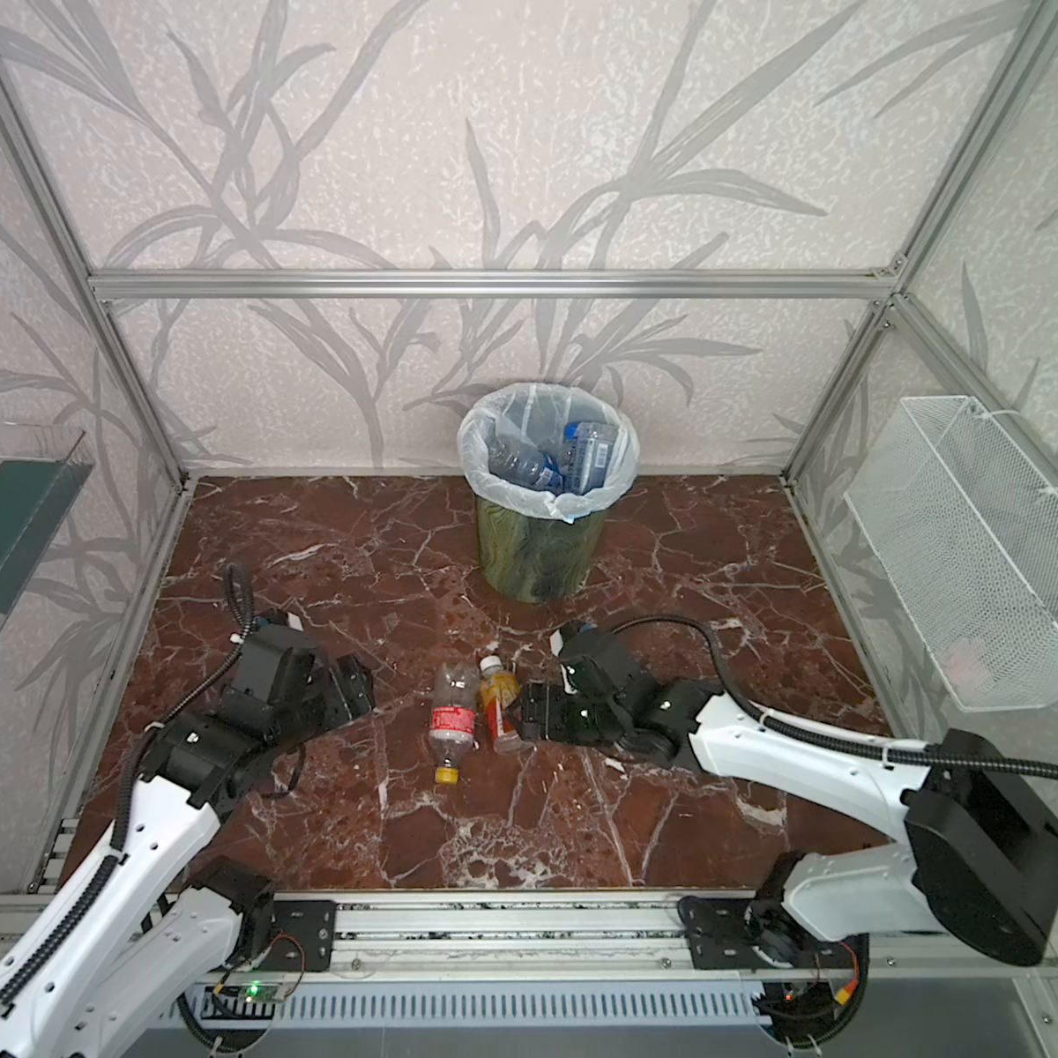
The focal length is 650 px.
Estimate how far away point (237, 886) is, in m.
0.66
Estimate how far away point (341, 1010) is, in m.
0.71
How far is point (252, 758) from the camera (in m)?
0.53
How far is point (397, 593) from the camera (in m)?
1.07
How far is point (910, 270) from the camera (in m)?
0.94
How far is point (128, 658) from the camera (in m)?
1.02
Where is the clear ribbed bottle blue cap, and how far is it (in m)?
(592, 443), 0.913 m
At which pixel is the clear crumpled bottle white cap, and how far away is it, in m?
(511, 456), 0.978 m
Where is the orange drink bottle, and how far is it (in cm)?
(498, 687), 89.8 cm
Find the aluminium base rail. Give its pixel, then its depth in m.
(316, 957), 0.733 m
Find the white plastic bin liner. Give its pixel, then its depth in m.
(546, 406), 0.988 m
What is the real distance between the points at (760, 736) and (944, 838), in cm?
14.5
